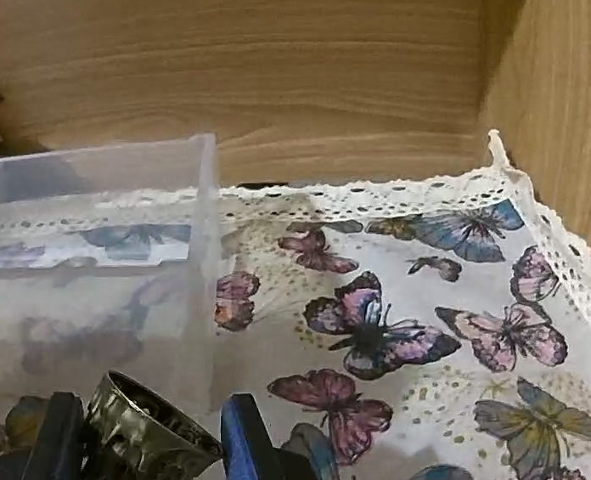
- Any idea how far the dark ornate metal cup at column 149, row 430 is from the cloth at column 459, row 400?
Options: 22.3 centimetres | 15.7 centimetres
- 15.7 centimetres
- Estimate how far from the lens the spot at column 138, row 234 is.
Options: 93.1 centimetres | 36.2 centimetres | 58.1 centimetres | 149.3 centimetres
- 36.2 centimetres
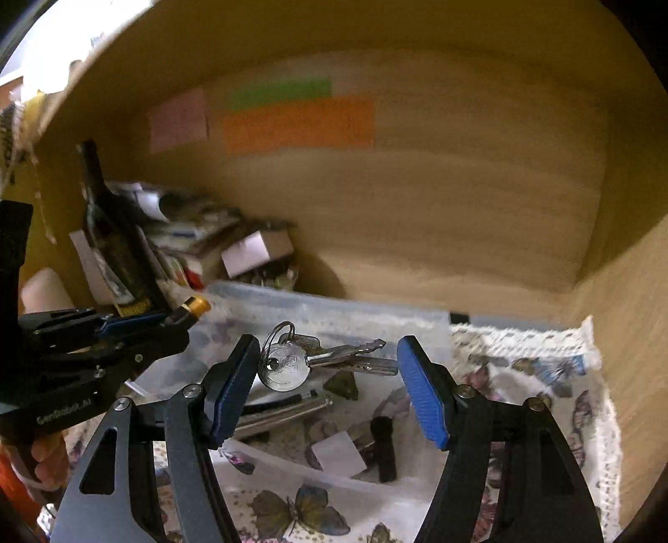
- Any idea how far the dark wine bottle at column 112, row 234 is from the spot at column 528, row 307?
Options: 57.4 centimetres | 26.6 centimetres
- 57.4 centimetres
- Estimate how far from the lens the dark wine bottle at column 112, row 234 is.
Options: 13.4 centimetres | 7.8 centimetres | 22.9 centimetres
- 22.9 centimetres
